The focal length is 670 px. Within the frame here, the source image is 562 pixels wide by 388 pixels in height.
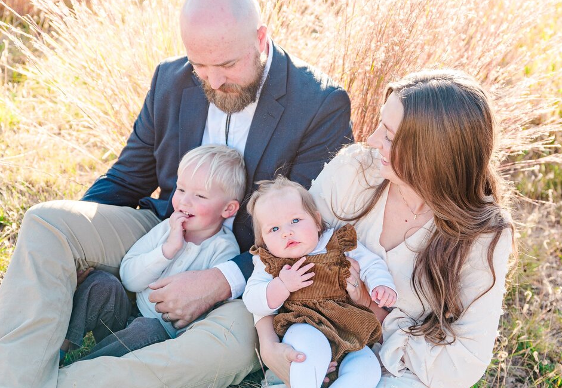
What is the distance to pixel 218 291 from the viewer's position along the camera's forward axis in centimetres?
286

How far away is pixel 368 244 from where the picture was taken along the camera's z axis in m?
2.71

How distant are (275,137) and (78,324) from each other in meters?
1.20

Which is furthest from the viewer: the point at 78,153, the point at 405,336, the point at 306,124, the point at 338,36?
the point at 78,153

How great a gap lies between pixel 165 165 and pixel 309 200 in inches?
39.2

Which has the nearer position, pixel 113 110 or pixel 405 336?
pixel 405 336

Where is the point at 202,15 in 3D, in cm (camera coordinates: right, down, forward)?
(-34, -76, 289)

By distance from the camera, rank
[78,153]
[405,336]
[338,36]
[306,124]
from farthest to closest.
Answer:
[78,153], [338,36], [306,124], [405,336]

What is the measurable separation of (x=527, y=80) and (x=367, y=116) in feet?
2.88

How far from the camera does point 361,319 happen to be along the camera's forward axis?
8.29 ft

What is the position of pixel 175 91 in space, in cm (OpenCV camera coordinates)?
(-51, -50, 327)

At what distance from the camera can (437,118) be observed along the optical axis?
2374mm

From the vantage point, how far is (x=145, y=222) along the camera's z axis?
3.28 metres

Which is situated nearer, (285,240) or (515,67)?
(285,240)

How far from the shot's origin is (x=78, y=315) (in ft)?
9.40

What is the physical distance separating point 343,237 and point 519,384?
1.35m

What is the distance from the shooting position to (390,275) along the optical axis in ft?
8.46

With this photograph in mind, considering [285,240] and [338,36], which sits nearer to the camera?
[285,240]

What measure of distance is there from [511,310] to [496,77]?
131 cm

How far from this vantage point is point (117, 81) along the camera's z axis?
3.86 metres

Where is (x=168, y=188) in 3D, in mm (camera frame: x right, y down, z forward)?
(-567, -28, 3391)

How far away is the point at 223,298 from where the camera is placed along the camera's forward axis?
289 cm

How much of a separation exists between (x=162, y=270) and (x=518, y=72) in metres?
2.28
